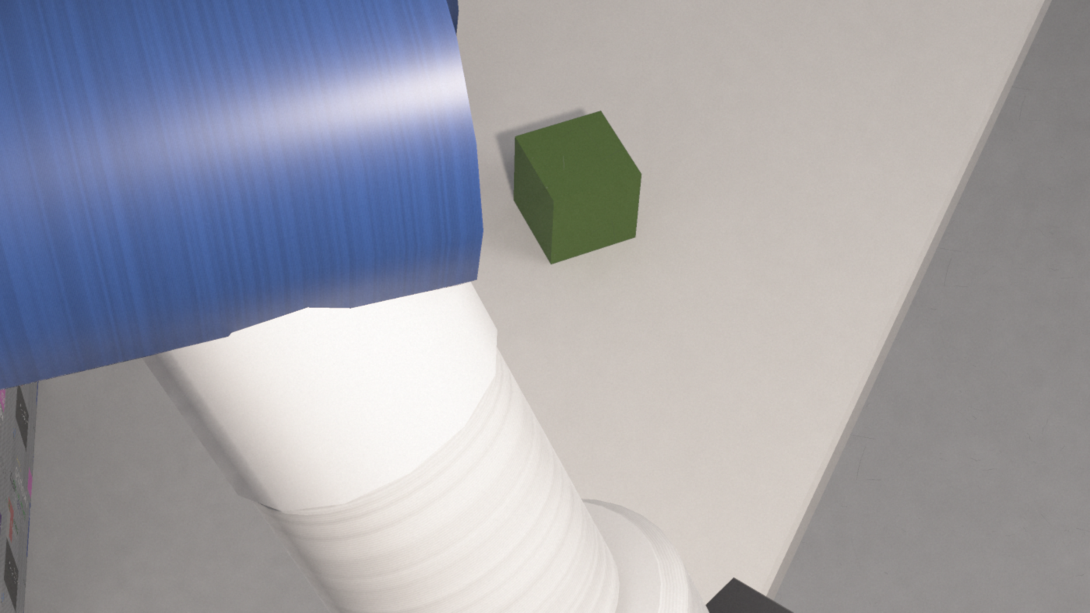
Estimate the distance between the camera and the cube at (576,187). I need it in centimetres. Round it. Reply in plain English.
The z-distance from the camera to the cube at (576,187) is 73 centimetres.

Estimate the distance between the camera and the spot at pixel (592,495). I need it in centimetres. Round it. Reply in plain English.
The z-distance from the camera to the spot at pixel (592,495) is 68 centimetres.

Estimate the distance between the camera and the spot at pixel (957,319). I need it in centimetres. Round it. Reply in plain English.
The z-distance from the camera to the spot at pixel (957,319) is 169 centimetres.

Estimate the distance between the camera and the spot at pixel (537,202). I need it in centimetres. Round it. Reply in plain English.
The z-distance from the camera to the spot at pixel (537,202) is 74 centimetres.

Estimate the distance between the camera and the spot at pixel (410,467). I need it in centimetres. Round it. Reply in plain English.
The z-distance from the camera to the spot at pixel (410,467) is 37 centimetres.

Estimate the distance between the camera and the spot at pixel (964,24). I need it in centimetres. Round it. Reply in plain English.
The z-distance from the camera to the spot at pixel (964,24) is 84 centimetres.

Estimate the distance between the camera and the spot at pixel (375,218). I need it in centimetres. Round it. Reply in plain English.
The camera sees the spot at pixel (375,218) at a depth of 33 centimetres.

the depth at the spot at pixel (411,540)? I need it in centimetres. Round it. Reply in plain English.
Relative to the camera, the spot at pixel (411,540) sits at a depth of 38 centimetres.

